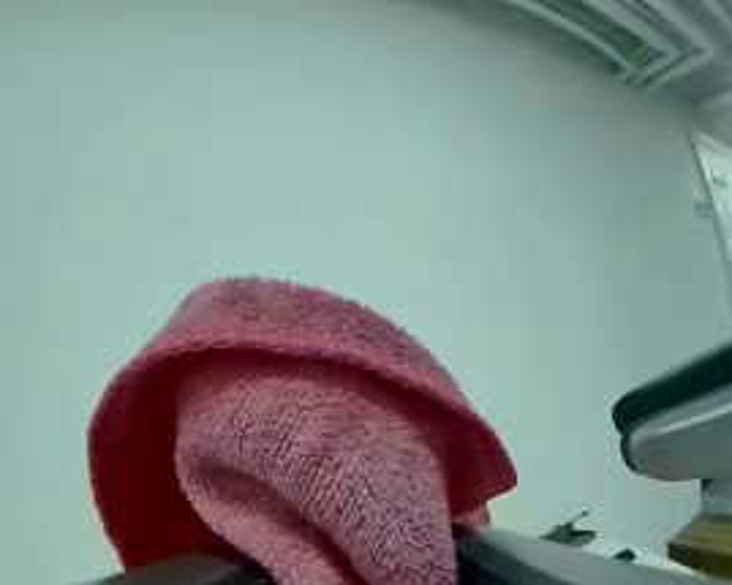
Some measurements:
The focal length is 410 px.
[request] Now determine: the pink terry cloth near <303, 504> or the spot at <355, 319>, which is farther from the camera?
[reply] The spot at <355, 319>
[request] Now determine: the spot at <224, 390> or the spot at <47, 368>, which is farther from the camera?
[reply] The spot at <47, 368>
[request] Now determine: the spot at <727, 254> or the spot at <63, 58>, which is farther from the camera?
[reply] The spot at <727, 254>
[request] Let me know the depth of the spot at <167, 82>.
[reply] ~97.0 centimetres
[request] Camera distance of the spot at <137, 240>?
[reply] ~86.9 centimetres
